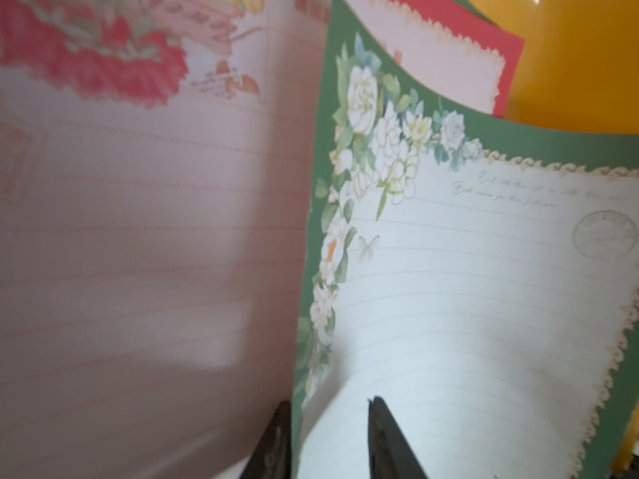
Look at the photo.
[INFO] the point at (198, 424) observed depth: 8.2 cm
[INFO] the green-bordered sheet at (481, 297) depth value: 12.2 cm
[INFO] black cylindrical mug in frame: no
